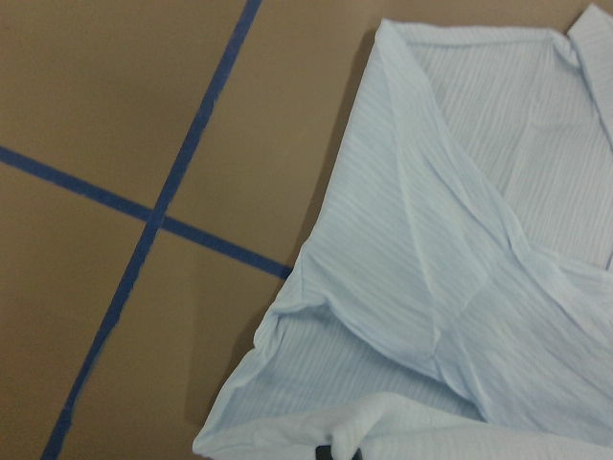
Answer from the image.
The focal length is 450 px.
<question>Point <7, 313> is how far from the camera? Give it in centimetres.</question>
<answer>29.1 cm.</answer>
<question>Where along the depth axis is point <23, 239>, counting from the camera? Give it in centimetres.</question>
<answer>29.6 cm.</answer>
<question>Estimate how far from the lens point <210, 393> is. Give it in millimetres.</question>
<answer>312 mm.</answer>
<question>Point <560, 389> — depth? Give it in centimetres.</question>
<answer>36.1 cm.</answer>
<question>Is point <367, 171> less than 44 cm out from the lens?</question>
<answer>Yes.</answer>
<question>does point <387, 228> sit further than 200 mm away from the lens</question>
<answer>Yes.</answer>
